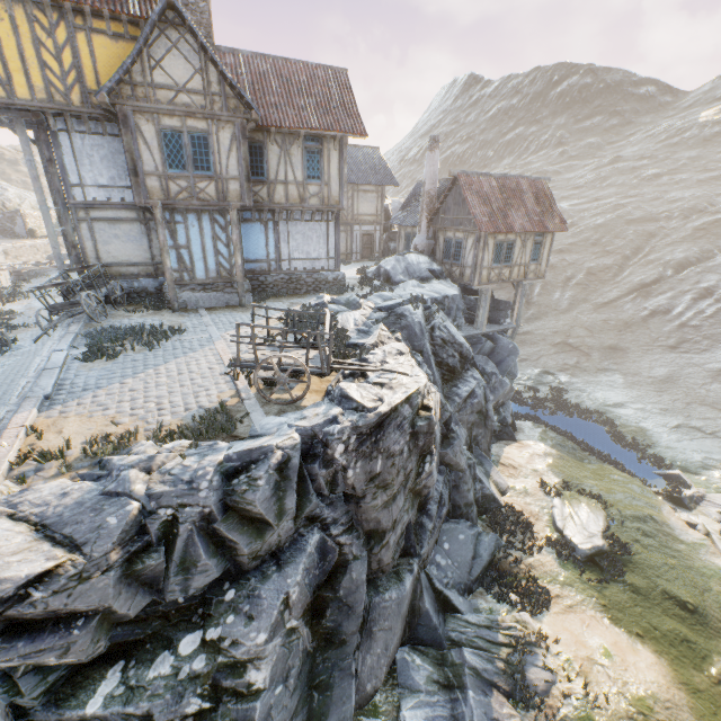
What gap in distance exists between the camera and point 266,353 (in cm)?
832

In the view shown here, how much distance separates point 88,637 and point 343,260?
26572 millimetres

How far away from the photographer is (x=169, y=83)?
1224cm

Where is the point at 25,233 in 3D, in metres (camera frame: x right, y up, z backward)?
(-39.28, 14.85, -42.25)

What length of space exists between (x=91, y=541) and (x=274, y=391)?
387 centimetres

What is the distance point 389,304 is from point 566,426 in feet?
59.0

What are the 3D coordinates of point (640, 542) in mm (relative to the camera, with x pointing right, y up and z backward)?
(11290, -7338, -14539)

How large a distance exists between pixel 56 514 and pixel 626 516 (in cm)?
1973

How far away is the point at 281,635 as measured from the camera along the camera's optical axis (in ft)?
20.0

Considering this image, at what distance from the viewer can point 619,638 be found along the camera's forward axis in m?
10.8

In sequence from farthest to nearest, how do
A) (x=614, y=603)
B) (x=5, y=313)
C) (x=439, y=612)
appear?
(x=5, y=313) → (x=614, y=603) → (x=439, y=612)

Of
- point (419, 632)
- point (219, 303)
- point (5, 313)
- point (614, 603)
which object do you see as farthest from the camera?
point (5, 313)

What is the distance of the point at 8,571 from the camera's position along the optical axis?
13.6 feet

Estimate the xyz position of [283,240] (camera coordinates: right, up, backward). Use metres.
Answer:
(-3.68, 5.72, -17.19)

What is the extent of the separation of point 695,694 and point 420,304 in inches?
570

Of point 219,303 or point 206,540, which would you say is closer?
point 206,540

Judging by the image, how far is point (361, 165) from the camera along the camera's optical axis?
28469 mm

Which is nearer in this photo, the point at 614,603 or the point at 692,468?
the point at 614,603

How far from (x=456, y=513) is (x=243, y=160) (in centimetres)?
1537

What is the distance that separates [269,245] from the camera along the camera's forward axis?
55.8 feet

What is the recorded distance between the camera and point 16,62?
11.7m

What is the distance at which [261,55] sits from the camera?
50.8 ft

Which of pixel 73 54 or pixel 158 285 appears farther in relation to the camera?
pixel 158 285
